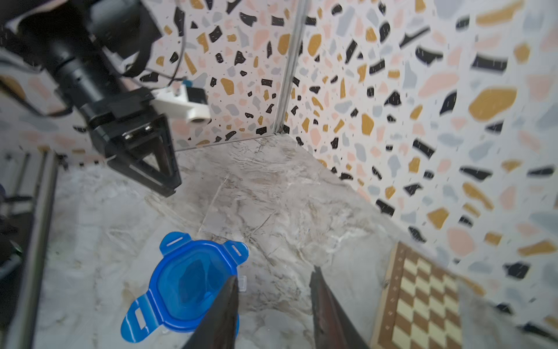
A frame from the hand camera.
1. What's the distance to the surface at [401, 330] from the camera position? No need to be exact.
316 millimetres
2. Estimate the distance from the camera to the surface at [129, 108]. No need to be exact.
191 millimetres
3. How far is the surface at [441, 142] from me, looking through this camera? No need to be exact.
466 millimetres
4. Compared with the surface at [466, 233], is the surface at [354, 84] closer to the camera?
Nope
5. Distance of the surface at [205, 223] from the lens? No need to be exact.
432 millimetres
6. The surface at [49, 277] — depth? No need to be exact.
304 millimetres
